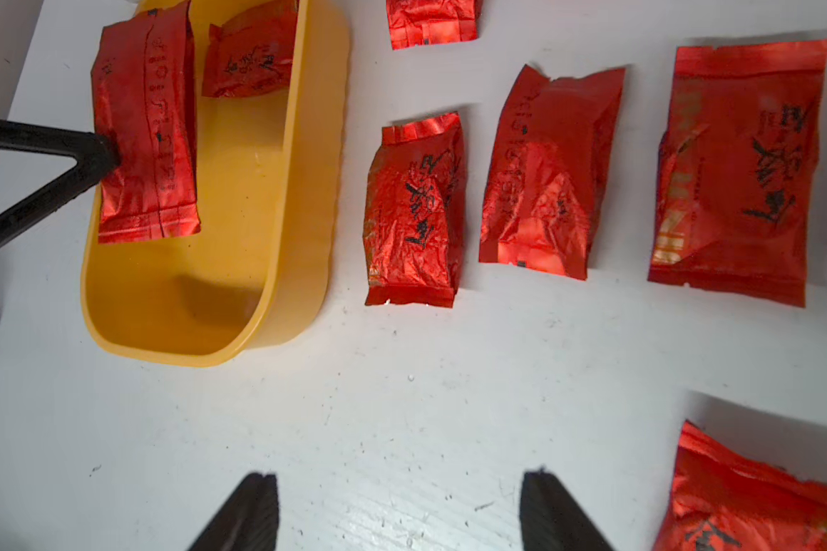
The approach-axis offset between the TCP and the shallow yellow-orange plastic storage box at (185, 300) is 22cm.
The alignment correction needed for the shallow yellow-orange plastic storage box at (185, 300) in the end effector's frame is 15cm to the left and 11cm down.
